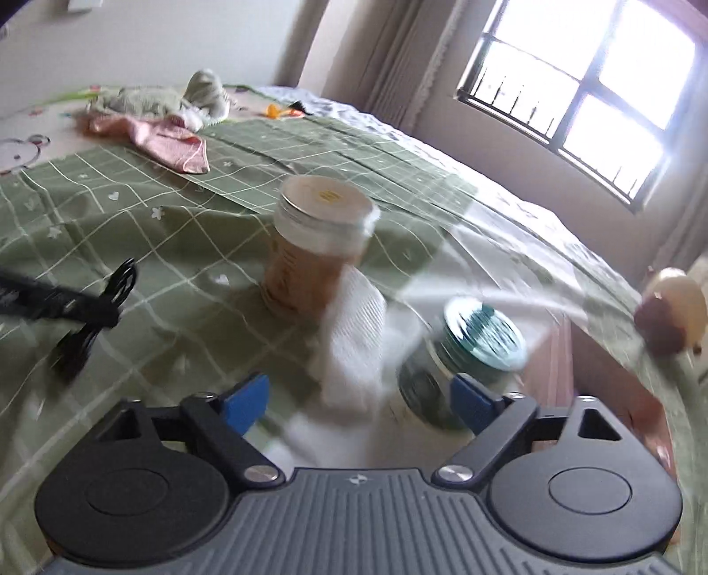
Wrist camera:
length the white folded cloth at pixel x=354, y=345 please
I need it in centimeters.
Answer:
10.3 centimeters
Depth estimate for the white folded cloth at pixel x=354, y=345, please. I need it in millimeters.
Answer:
228 millimeters
